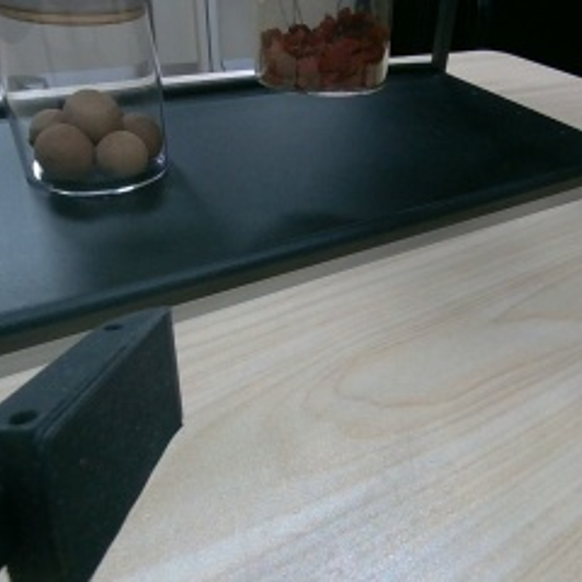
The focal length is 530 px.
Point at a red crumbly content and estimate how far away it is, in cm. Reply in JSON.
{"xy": [323, 59], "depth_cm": 23.1}
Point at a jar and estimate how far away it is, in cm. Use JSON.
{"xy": [71, 44], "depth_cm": 19.4}
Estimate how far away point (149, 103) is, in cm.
22.7
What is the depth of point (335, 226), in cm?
23.2
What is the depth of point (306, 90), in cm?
24.2
